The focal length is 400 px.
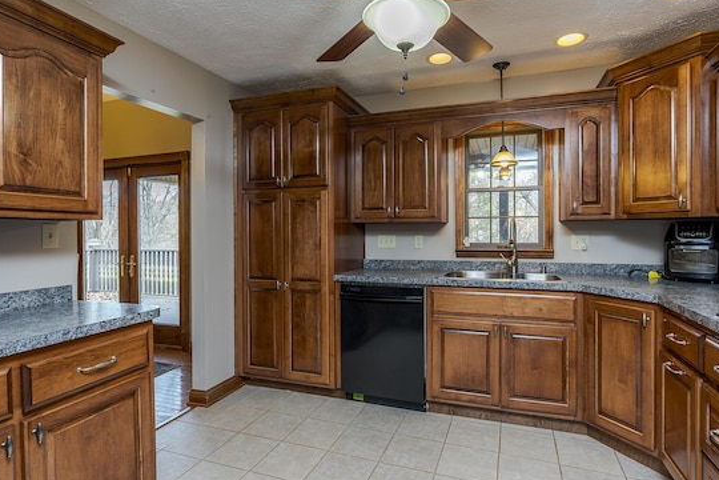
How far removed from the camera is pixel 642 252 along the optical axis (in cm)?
286

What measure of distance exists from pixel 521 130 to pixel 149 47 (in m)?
2.72

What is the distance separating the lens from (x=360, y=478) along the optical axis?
2118 millimetres

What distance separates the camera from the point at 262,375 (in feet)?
10.8

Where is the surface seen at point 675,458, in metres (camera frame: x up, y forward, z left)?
(-1.01, 1.82, -1.46)

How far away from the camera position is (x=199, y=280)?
310 centimetres

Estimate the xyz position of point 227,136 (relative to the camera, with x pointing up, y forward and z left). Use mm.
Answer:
(840, 3305, 1070)

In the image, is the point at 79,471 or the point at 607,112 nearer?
the point at 79,471

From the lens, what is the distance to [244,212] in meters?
3.34

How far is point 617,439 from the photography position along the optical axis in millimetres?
2314

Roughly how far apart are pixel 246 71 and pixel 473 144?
1.90 meters

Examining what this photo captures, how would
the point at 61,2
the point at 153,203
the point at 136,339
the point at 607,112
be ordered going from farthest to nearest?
the point at 153,203, the point at 607,112, the point at 61,2, the point at 136,339

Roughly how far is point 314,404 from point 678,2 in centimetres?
336

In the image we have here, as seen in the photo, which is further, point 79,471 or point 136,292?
point 136,292

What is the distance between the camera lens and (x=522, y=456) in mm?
2280

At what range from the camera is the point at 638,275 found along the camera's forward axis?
109 inches

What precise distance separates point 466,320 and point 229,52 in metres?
2.44

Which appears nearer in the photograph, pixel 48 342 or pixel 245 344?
pixel 48 342

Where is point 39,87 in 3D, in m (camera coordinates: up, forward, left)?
(0.62, 1.67, 1.29)

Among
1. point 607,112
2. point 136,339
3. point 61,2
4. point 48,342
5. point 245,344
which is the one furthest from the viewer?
point 245,344

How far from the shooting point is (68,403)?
4.91 feet

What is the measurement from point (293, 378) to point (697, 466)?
8.11 ft

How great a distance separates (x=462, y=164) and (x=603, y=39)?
4.17 feet
